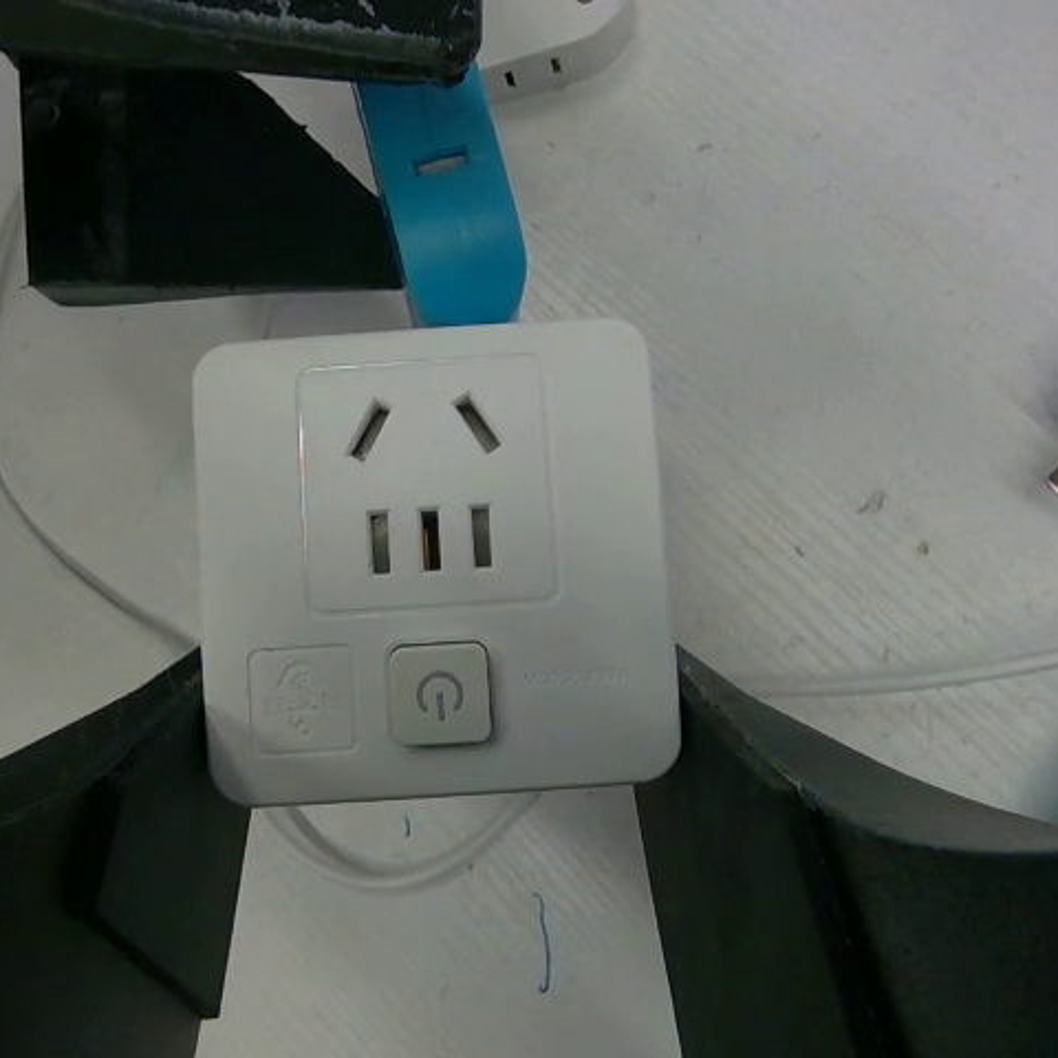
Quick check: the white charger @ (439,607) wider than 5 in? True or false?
False
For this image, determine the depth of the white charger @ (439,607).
About 4.2 in from the camera.
